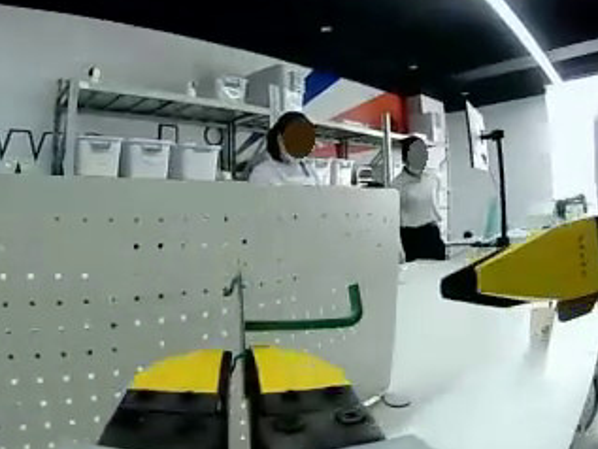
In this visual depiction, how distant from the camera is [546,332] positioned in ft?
2.612

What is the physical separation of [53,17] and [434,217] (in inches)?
130.74

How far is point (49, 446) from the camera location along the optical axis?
0.978 ft

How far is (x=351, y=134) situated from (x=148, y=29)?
217.7cm

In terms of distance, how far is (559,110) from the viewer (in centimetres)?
474.7

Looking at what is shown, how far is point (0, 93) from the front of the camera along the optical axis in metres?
2.044

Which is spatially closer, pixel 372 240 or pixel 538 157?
pixel 372 240

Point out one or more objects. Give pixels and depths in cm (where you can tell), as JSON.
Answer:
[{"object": "green hook", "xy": [306, 323]}, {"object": "white perforated mounting plate", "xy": [55, 304], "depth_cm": 30.7}]

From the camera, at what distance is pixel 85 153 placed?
1.987m

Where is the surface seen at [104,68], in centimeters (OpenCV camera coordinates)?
(-145.2, -115.5, 258.8)

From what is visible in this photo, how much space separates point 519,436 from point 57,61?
3140 mm

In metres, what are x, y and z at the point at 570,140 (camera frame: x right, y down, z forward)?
(3.906, -0.962, 4.614)

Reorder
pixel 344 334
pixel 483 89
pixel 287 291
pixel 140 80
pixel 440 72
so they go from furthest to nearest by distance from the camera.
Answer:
1. pixel 483 89
2. pixel 440 72
3. pixel 140 80
4. pixel 344 334
5. pixel 287 291

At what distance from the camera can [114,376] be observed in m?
0.347

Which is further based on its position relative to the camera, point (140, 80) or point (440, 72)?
point (440, 72)

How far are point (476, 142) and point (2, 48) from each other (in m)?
3.162

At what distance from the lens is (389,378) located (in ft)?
2.246

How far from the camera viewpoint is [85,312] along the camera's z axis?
1.073 feet
